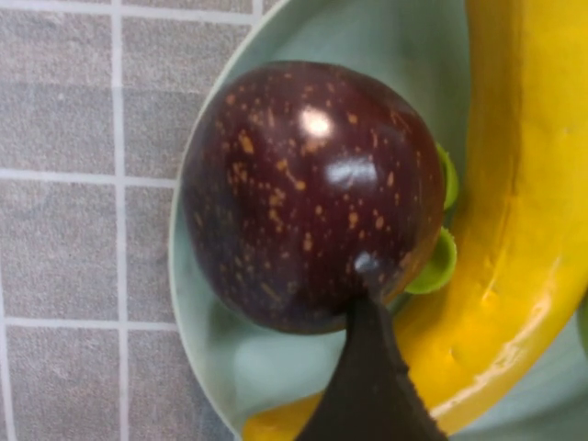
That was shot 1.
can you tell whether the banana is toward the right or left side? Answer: right
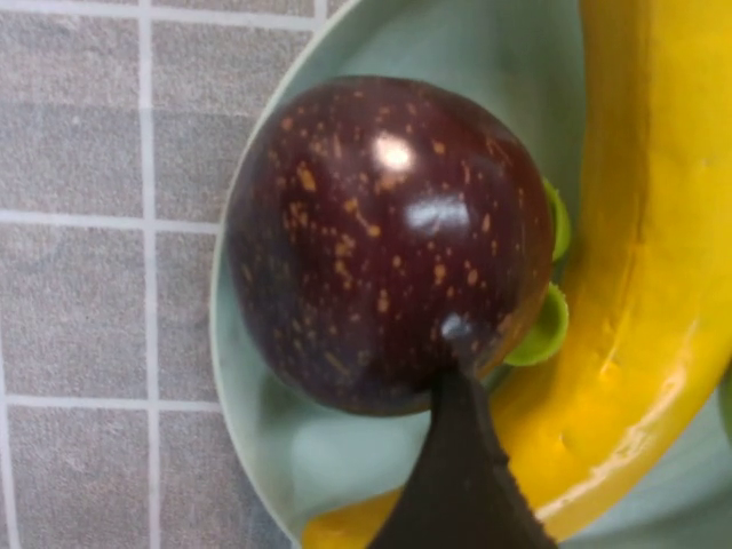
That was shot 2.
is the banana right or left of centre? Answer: right
